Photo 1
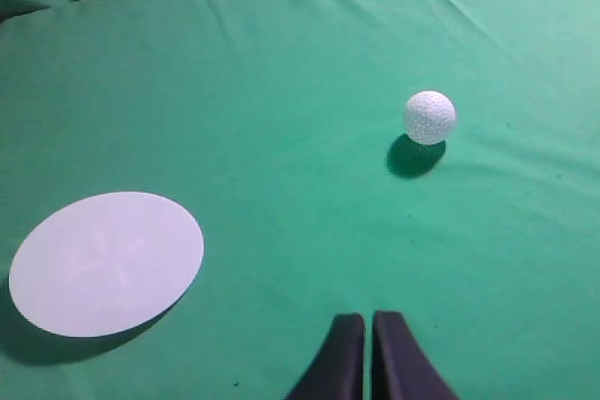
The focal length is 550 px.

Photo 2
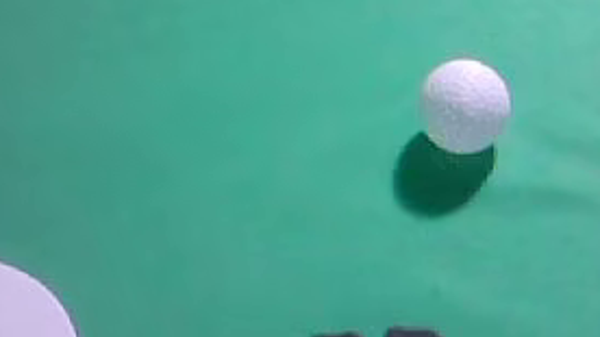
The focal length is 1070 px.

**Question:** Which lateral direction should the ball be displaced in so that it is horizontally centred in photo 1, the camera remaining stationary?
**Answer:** left

